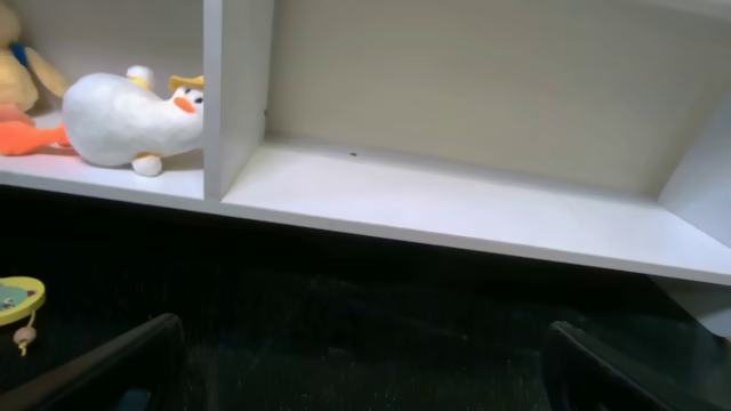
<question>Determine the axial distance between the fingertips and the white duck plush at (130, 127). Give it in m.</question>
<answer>0.223</answer>
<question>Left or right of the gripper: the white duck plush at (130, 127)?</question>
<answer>left</answer>
